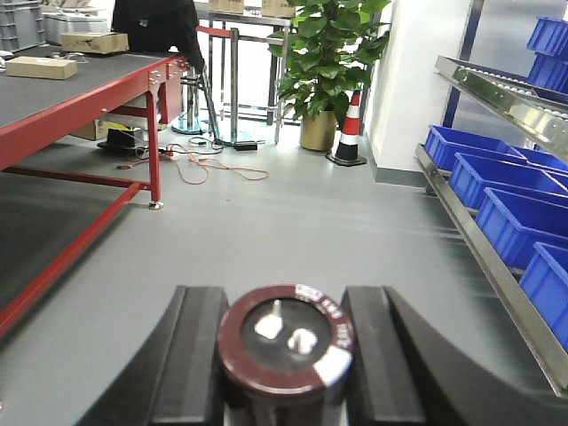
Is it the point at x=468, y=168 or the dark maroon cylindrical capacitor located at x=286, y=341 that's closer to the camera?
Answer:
The dark maroon cylindrical capacitor located at x=286, y=341.
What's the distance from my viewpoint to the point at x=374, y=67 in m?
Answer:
Roughly 3.16 m.
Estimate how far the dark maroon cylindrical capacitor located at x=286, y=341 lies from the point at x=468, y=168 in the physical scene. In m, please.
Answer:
Roughly 2.06 m.
